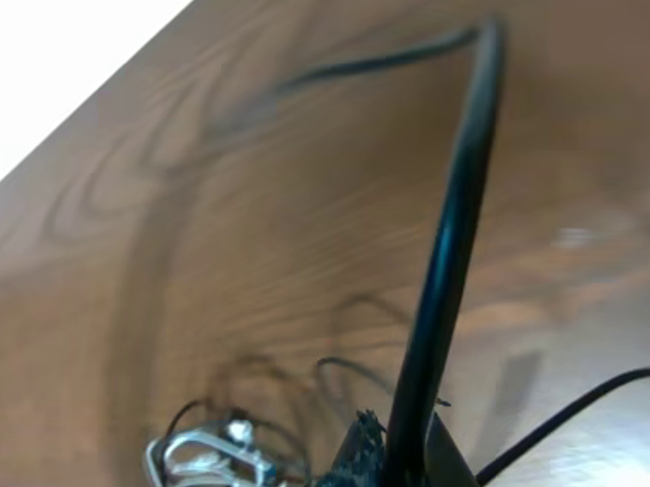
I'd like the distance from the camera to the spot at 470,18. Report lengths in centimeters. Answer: 34.9 cm
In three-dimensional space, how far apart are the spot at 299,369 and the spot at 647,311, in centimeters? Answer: 26.3 cm
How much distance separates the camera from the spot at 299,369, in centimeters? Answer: 45.1 cm
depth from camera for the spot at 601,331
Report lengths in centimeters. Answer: 30.8 cm
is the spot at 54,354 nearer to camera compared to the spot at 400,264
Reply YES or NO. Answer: NO
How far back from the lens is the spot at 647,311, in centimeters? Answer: 29.2 cm
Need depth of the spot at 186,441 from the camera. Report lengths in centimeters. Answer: 54.3 cm
